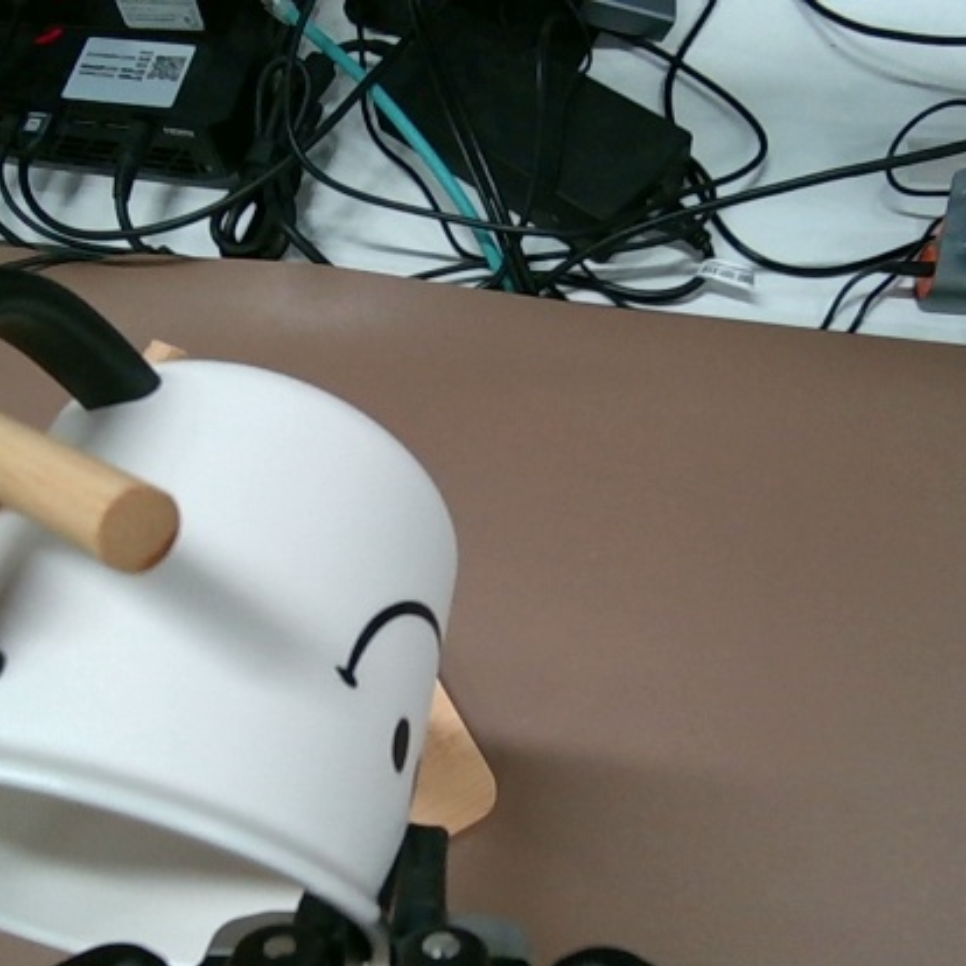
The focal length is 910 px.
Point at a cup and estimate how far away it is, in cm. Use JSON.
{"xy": [108, 757], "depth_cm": 11.5}
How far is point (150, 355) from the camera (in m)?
0.494
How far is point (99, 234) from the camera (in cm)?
52.3
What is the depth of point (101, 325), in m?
0.140
